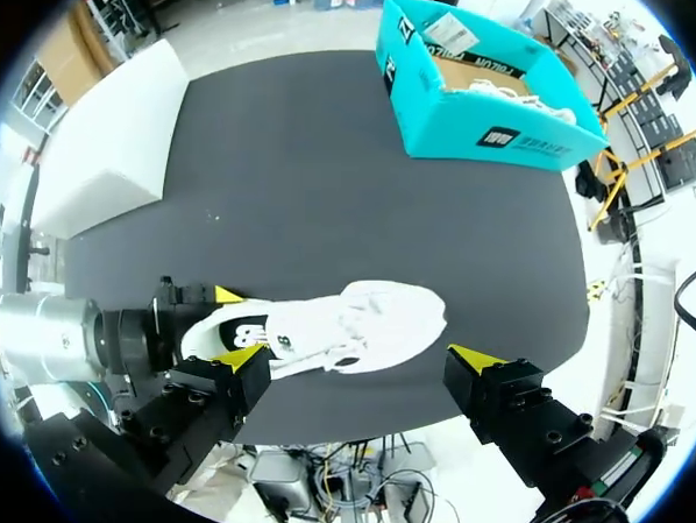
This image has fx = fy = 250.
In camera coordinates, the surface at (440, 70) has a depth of 37.0 cm.
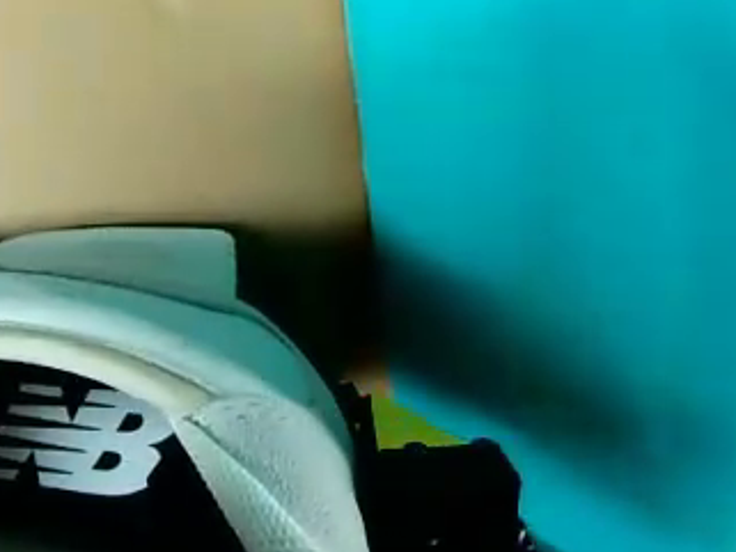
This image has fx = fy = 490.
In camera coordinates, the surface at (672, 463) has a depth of 8.2 cm.
